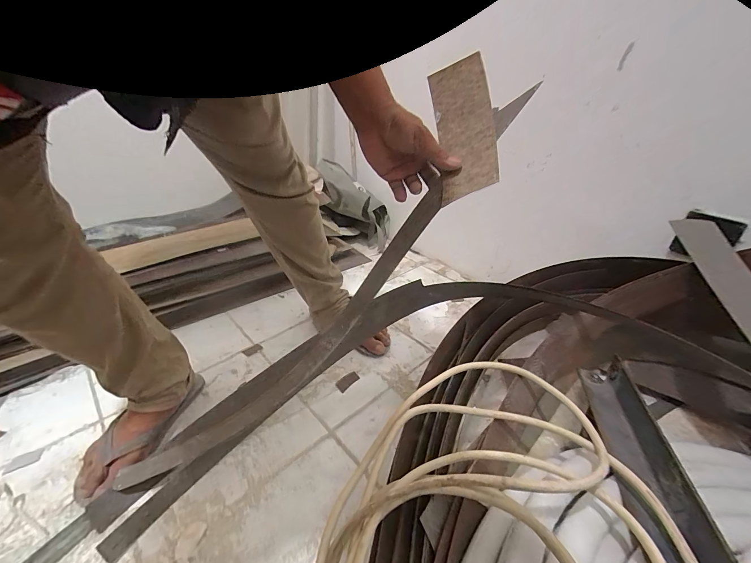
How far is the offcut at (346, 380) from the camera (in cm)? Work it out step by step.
Opposite edges: (337, 389), (356, 373)
True size ≈ 5.3 cm
Size in pixels = √((356 − 337)² + (389 − 373)²) = 25 px
Focal length ≈ 340 px
Depth = focal length × true size ÷ size in pixels = 340 × 5.3 ÷ 25 = 72.1 cm
